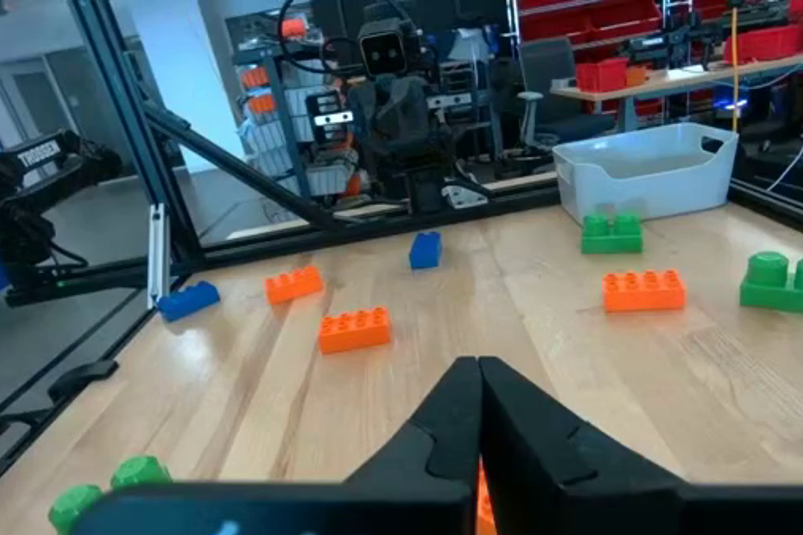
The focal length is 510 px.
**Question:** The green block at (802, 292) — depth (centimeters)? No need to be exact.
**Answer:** 38 cm, roughly.

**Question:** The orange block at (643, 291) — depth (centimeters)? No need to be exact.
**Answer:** 42 cm, roughly.

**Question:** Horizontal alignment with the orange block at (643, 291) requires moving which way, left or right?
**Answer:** Right, judging by the image.

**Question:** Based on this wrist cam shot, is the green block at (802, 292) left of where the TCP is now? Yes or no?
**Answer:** No

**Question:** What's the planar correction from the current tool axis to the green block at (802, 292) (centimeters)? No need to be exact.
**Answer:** It's 27 cm right and 8 cm down in the gripper's frame.

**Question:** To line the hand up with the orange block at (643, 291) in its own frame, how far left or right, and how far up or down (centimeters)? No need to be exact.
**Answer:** Go 17 cm right and 10 cm down.

